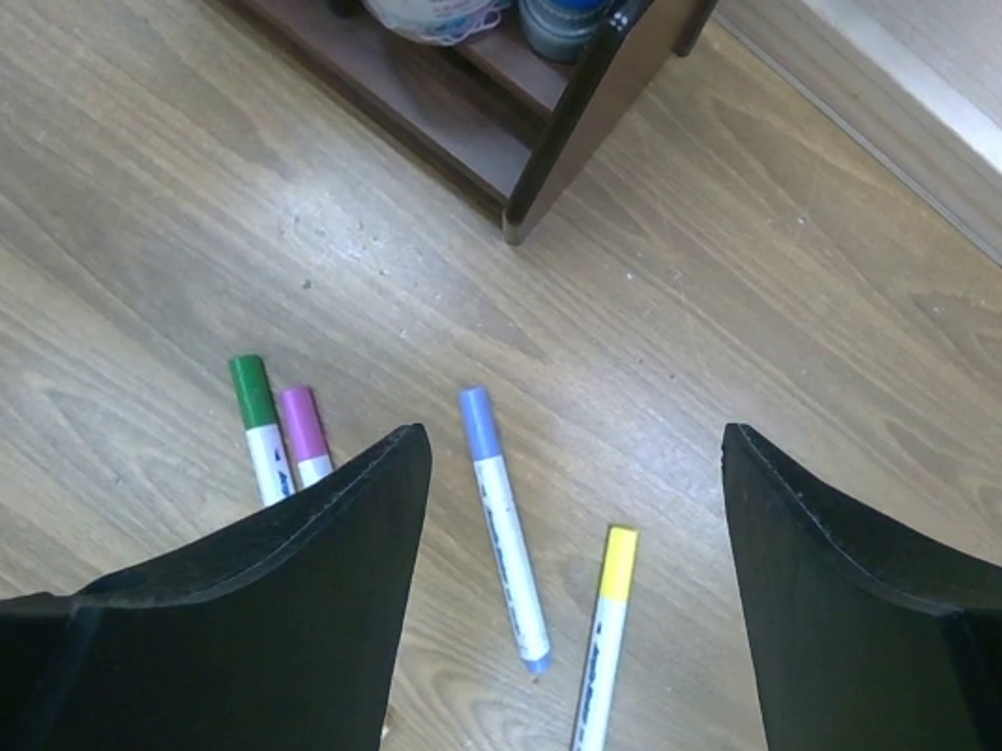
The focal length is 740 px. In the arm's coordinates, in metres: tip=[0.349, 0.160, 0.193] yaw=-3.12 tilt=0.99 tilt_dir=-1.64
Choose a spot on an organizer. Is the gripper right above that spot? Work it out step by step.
Organizer: at (508, 120)
Going straight down, the gripper lands at: (529, 435)
Offset right in the picture ~ -0.011 m
Offset up in the picture ~ 0.122 m
Picture right, in the arm's axes = (cos(yaw), sin(yaw)) = (cos(-3.12), sin(-3.12)) = (-1.000, -0.022)
Picture up, in the arm's axes = (-sin(yaw), cos(yaw)) = (0.022, -1.000)
Move = offset right * picture right + offset up * picture up = -0.011 * (-1.000, -0.022) + 0.122 * (0.022, -1.000) = (0.014, -0.122) m
New position = tip + move = (0.349, 0.160) + (0.014, -0.122) = (0.363, 0.038) m
Distance to move = sqrt(0.014**2 + (-0.122)**2) = 0.123 m
Lined up (within 0.02 m)? 0.123 >= 0.02, so no
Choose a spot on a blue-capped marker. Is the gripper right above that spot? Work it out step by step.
Blue-capped marker: at (512, 557)
Going straight down, the gripper lands at: (529, 435)
Offset right in the picture ~ -0.007 m
Offset up in the picture ~ -0.051 m
Picture right, in the arm's axes = (cos(yaw), sin(yaw)) = (cos(-3.12), sin(-3.12)) = (-1.000, -0.022)
Picture up, in the arm's axes = (-sin(yaw), cos(yaw)) = (0.022, -1.000)
Move = offset right * picture right + offset up * picture up = -0.007 * (-1.000, -0.022) + (-0.051) * (0.022, -1.000) = (0.006, 0.051) m
New position = tip + move = (0.349, 0.160) + (0.006, 0.051) = (0.355, 0.211) m
Distance to move = sqrt(0.006**2 + 0.051**2) = 0.051 m
Lined up (within 0.02 m)? 0.051 >= 0.02, so no
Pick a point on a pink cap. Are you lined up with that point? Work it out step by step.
Pink cap: at (300, 414)
Going straight down, the gripper lands at: (529, 435)
Offset right in the picture ~ -0.095 m
Offset up in the picture ~ 0.009 m
Picture right, in the arm's axes = (cos(yaw), sin(yaw)) = (cos(-3.12), sin(-3.12)) = (-1.000, -0.022)
Picture up, in the arm's axes = (-sin(yaw), cos(yaw)) = (0.022, -1.000)
Move = offset right * picture right + offset up * picture up = -0.095 * (-1.000, -0.022) + 0.009 * (0.022, -1.000) = (0.095, -0.007) m
New position = tip + move = (0.349, 0.160) + (0.095, -0.007) = (0.444, 0.153) m
Distance to move = sqrt(0.095**2 + (-0.007)**2) = 0.095 m
Lined up (within 0.02 m)? 0.095 >= 0.02, so no
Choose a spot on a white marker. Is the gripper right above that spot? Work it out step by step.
White marker: at (624, 538)
Going straight down, the gripper lands at: (529, 435)
Offset right in the picture ~ 0.041 m
Offset up in the picture ~ -0.045 m
Picture right, in the arm's axes = (cos(yaw), sin(yaw)) = (cos(-3.12), sin(-3.12)) = (-1.000, -0.022)
Picture up, in the arm's axes = (-sin(yaw), cos(yaw)) = (0.022, -1.000)
Move = offset right * picture right + offset up * picture up = 0.041 * (-1.000, -0.022) + (-0.045) * (0.022, -1.000) = (-0.042, 0.044) m
New position = tip + move = (0.349, 0.160) + (-0.042, 0.044) = (0.307, 0.204) m
Distance to move = sqrt((-0.042)**2 + 0.044**2) = 0.061 m
Lined up (within 0.02 m)? 0.061 >= 0.02, so no
